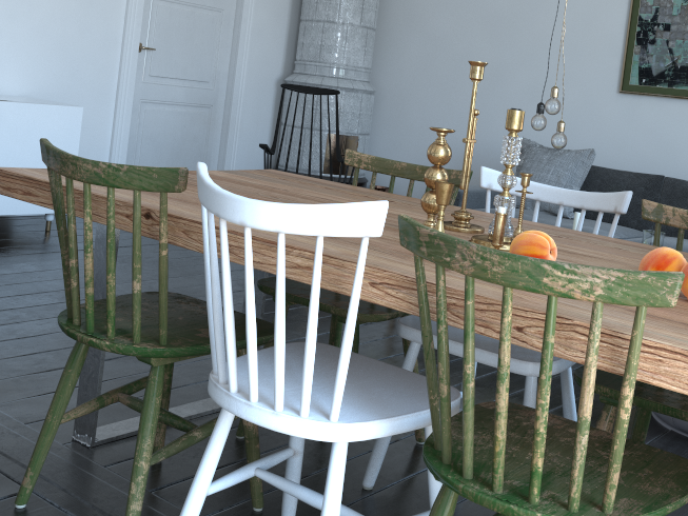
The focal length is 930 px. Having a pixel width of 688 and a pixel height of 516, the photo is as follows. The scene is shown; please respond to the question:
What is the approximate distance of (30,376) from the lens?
9.96ft

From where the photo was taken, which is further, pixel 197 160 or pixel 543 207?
pixel 197 160

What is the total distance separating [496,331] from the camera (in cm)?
148

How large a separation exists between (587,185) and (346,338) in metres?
4.61

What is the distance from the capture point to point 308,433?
5.48 feet

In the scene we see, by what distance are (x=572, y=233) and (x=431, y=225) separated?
0.56 metres

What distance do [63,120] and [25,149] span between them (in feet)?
0.90

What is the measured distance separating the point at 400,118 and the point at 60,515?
5457 millimetres

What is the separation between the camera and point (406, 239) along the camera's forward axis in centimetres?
150

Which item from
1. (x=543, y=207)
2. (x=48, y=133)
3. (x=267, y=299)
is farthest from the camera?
(x=543, y=207)

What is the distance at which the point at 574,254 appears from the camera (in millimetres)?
2078

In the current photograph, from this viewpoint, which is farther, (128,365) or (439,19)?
(439,19)

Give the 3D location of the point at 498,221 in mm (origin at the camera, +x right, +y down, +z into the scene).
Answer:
(312, -73, 1868)

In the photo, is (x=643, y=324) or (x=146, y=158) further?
(x=146, y=158)

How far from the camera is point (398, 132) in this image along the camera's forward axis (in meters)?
7.30

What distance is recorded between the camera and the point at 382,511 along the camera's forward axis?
239 centimetres

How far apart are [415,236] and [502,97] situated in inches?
215

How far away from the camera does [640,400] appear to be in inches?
79.3

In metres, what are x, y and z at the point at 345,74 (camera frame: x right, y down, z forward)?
(0.01, -1.40, 6.98)

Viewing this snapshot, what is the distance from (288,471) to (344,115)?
5053 mm

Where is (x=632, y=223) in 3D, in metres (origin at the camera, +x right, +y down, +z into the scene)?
(1.79, -0.21, 5.72)

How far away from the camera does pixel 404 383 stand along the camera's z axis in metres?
1.92

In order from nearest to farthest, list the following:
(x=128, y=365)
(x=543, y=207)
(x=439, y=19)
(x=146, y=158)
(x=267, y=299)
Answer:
(x=128, y=365) < (x=267, y=299) < (x=543, y=207) < (x=146, y=158) < (x=439, y=19)
